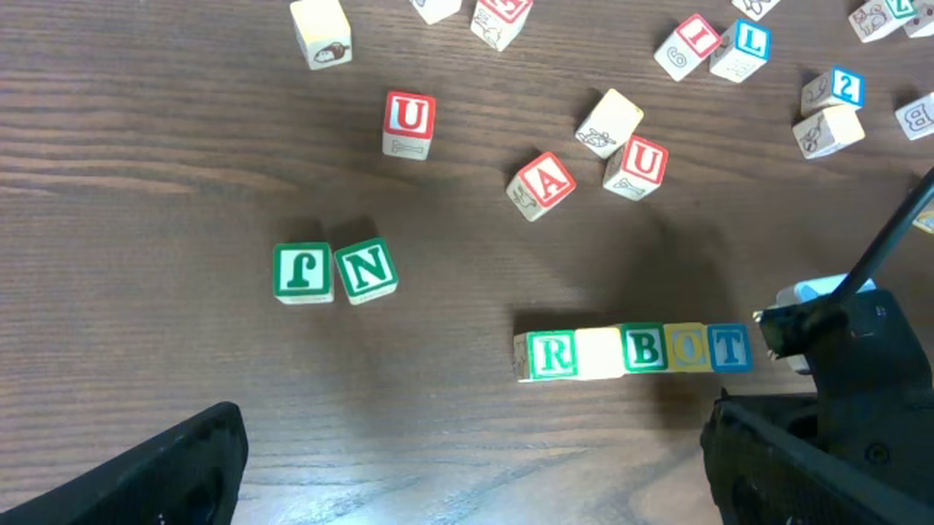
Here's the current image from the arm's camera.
- Is a rightward move in the image the correct choice for getting from the yellow block at (x=686, y=336) to the green cube at (x=302, y=276)?
= no
- From the camera's spot, on which side of the yellow block at (x=686, y=336) should I tell someone to look for the green cube at (x=302, y=276), right or left?
= left
